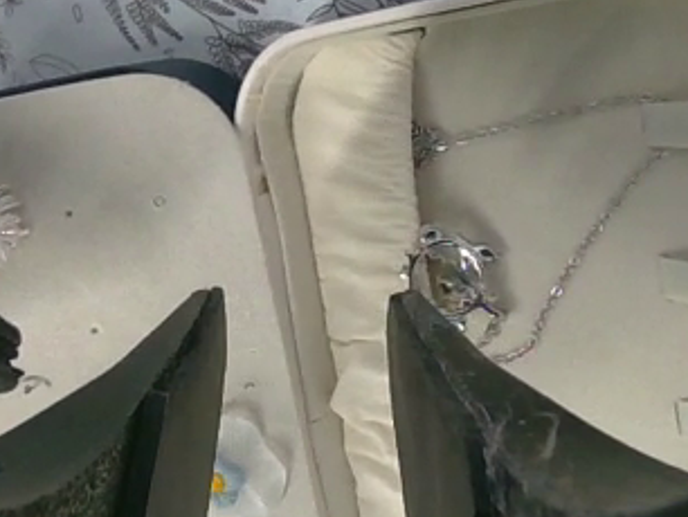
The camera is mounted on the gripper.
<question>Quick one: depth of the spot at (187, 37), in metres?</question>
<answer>Close to 0.213 metres.</answer>
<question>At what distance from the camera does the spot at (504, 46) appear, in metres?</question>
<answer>About 0.156 metres.</answer>
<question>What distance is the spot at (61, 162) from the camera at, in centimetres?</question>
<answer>About 18.3 centimetres.</answer>
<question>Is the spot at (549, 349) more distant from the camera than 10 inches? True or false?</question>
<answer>false</answer>
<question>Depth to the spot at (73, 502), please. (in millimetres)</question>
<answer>The spot at (73, 502) sits about 63 millimetres away.</answer>
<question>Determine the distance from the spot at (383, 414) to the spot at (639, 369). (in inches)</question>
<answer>Close to 2.2 inches.</answer>
